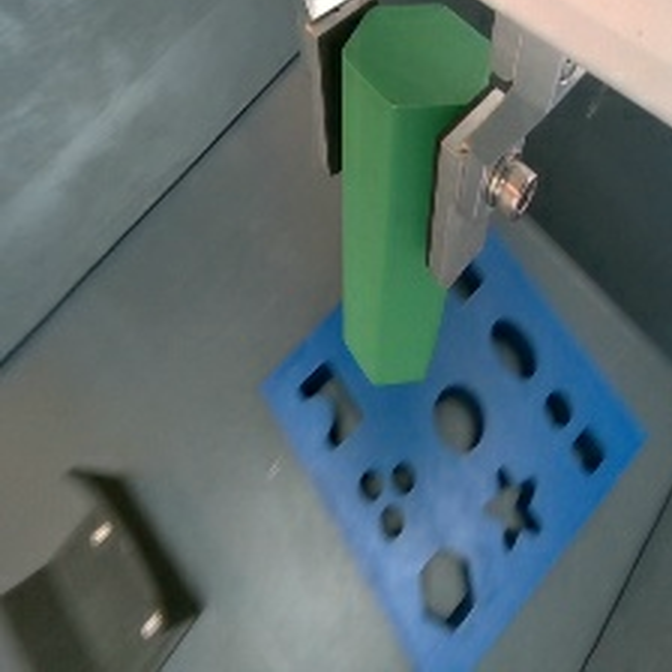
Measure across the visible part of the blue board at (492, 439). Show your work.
Physical size: about 23.3 cm
Endpoints: (339, 525), (601, 379)
Size in the image = sqrt((601 - 339)^2 + (525 - 379)^2) = 300 px
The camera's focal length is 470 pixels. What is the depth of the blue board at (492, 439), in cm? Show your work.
Depth = focal length * physical size / size in the image = 470 * 23.3 / 300 = 36.5 cm
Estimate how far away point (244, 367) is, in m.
0.452
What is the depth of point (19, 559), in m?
0.410
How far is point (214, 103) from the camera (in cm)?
51.0
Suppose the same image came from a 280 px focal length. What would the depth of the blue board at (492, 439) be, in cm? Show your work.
Depth = focal length * physical size / size in the image = 280 * 23.3 / 300 = 21.7 cm
